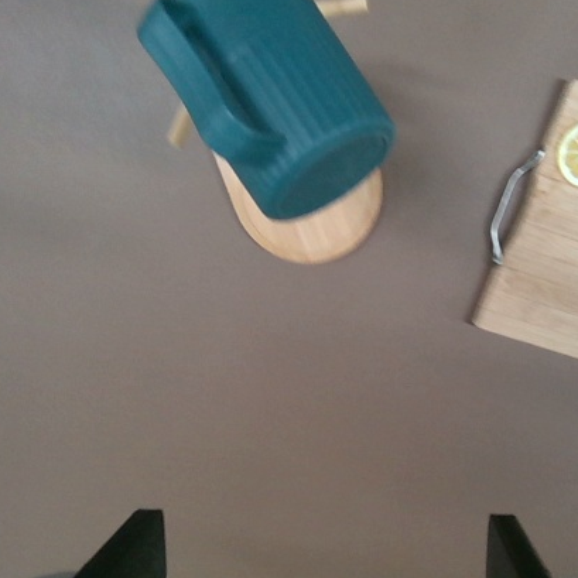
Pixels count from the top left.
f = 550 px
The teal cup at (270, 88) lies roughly 18.0 cm from the fingertips.
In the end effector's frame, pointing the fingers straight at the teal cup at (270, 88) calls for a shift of 2.8 cm left and 16.0 cm up.
